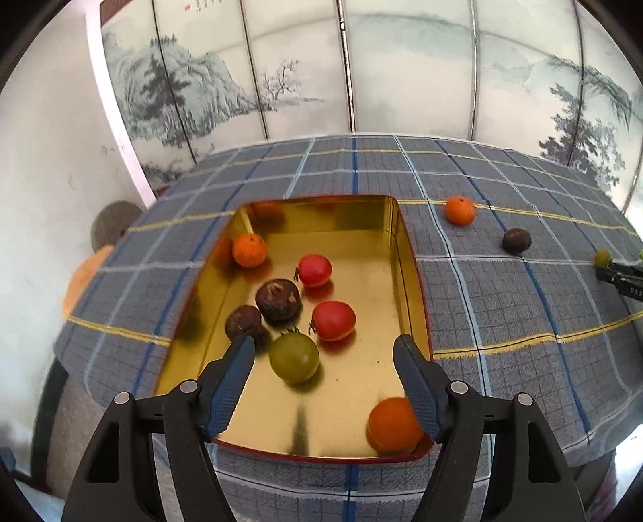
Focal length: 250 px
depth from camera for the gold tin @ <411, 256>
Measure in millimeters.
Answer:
around 181 millimeters
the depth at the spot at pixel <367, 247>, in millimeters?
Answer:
around 260 millimeters
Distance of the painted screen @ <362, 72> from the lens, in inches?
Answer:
around 26.3 inches
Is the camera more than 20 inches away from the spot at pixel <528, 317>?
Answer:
no
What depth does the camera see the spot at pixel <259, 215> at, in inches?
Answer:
around 10.7 inches
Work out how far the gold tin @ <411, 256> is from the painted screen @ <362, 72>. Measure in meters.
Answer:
around 0.861 meters
